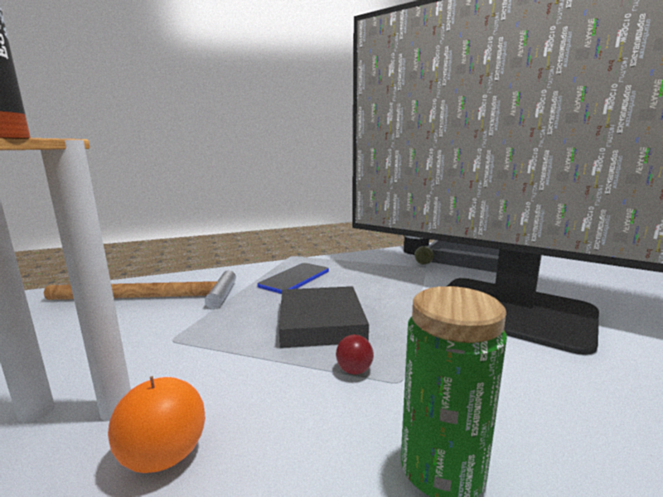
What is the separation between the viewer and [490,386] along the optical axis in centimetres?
23.3

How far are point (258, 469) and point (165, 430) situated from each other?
0.081 meters

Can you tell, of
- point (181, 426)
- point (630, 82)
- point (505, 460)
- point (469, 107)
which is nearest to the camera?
point (181, 426)

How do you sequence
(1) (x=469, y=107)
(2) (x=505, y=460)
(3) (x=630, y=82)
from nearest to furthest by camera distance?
(2) (x=505, y=460), (3) (x=630, y=82), (1) (x=469, y=107)

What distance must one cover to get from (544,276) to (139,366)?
705 mm

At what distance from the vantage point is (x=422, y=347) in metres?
0.238

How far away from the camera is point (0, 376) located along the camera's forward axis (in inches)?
16.23

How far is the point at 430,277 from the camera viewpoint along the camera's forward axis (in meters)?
0.706

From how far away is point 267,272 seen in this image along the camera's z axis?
2.440ft

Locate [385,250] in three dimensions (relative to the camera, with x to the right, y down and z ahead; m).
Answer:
(0.133, 0.005, 0.886)

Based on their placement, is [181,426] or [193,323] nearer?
[181,426]

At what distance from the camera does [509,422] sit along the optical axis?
33.7cm

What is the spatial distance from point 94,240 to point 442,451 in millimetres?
317

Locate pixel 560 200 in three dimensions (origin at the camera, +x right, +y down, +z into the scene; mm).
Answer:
(307, -65, 483)

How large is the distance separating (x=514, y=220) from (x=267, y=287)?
0.413 meters

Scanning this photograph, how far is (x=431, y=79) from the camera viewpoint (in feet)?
1.784

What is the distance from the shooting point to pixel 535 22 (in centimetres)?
45.5

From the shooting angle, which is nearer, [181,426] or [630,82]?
[181,426]

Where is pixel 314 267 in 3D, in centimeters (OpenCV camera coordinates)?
(-3.5, 3.8, 74.2)

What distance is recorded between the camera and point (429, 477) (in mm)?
256

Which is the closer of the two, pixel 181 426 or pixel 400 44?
pixel 181 426

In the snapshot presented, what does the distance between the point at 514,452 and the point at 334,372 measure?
18.8cm

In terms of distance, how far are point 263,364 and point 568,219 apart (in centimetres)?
43.8
